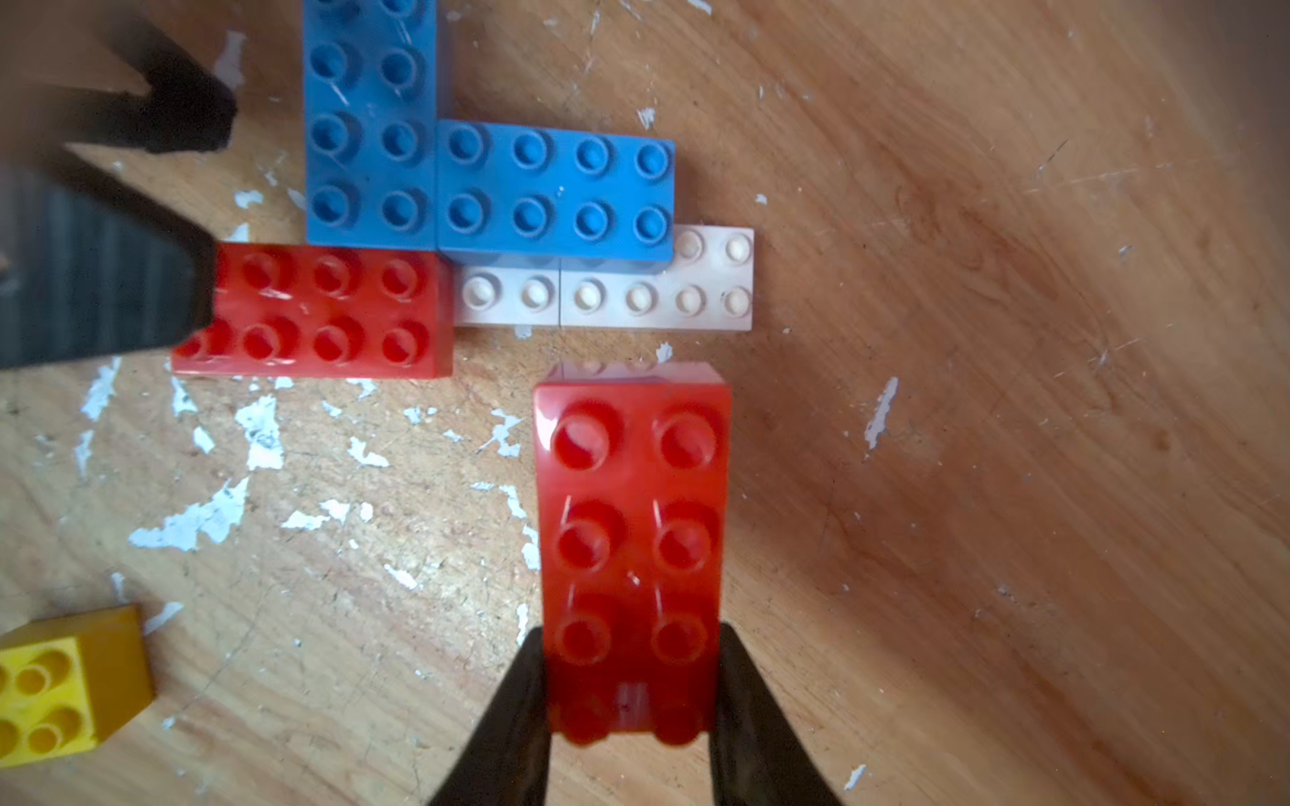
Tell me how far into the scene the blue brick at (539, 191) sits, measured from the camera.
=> 12.8 cm
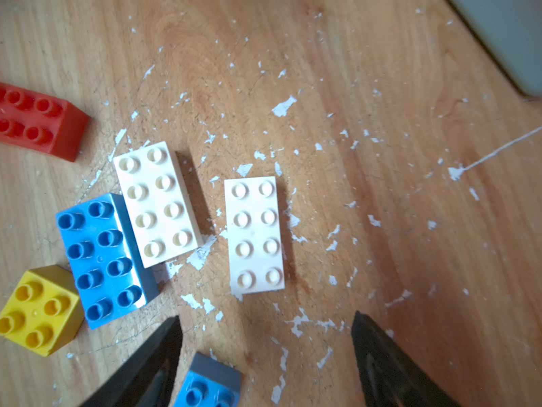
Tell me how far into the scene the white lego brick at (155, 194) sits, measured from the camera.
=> 14.0 cm
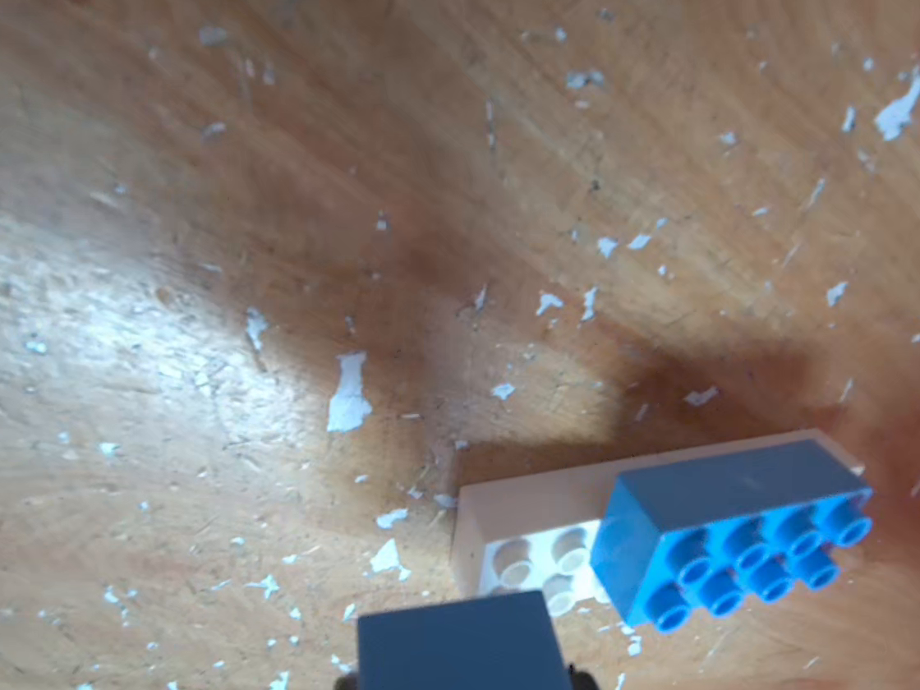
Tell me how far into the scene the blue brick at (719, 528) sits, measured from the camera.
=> 12.5 cm
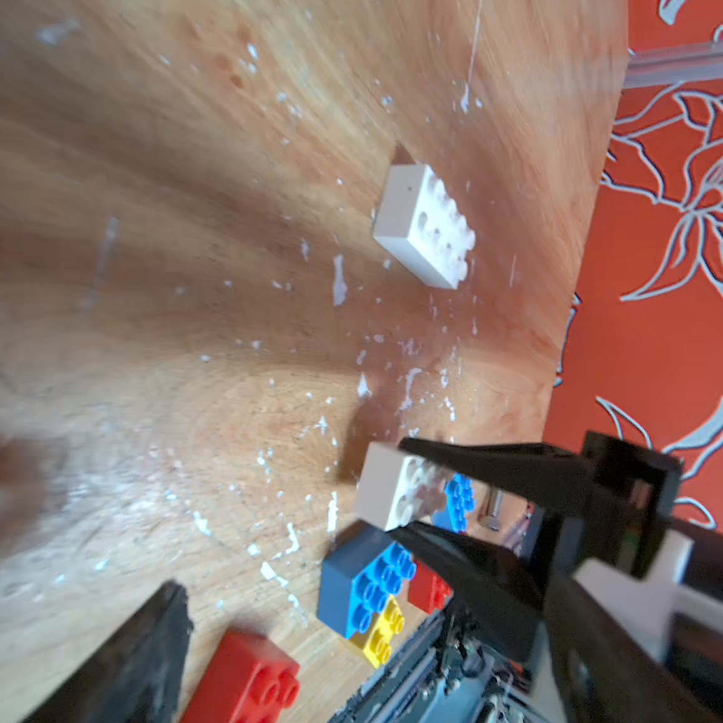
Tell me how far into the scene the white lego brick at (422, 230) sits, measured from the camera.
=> 18.1 cm
